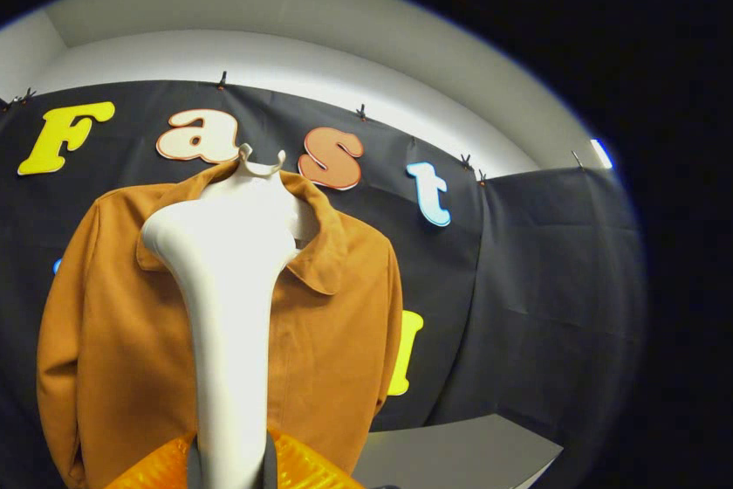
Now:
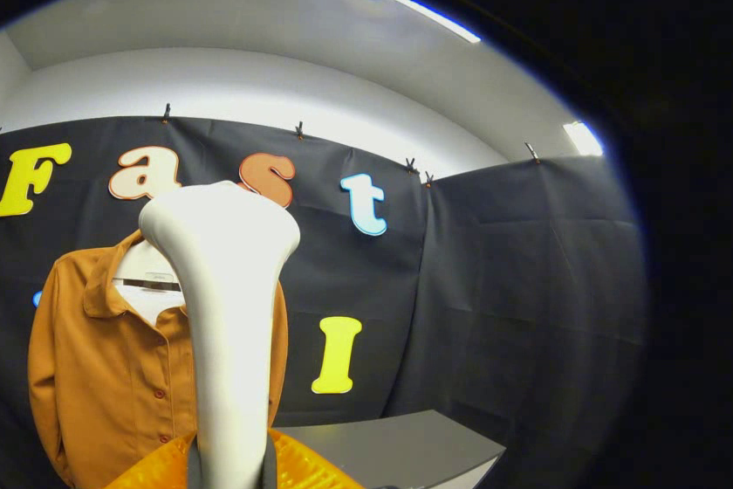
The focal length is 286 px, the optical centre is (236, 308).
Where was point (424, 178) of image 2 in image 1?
[478, 176]
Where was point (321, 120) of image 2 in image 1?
[379, 108]
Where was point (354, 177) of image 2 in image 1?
[418, 165]
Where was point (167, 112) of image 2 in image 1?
[224, 79]
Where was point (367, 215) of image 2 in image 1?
[433, 204]
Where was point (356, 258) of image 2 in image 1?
[421, 249]
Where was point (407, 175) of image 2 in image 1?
[464, 171]
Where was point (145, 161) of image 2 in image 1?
[199, 122]
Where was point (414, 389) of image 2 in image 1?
[465, 394]
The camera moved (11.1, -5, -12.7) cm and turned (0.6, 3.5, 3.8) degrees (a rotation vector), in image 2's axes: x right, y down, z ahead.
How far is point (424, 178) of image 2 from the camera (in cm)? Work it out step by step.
Same point in image 1: (478, 176)
Lens distortion: too large to triangulate
Estimated depth: about 97.3 cm
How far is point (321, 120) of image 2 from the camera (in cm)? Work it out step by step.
Same point in image 1: (379, 108)
Lens distortion: too large to triangulate
Estimated depth: about 89.4 cm
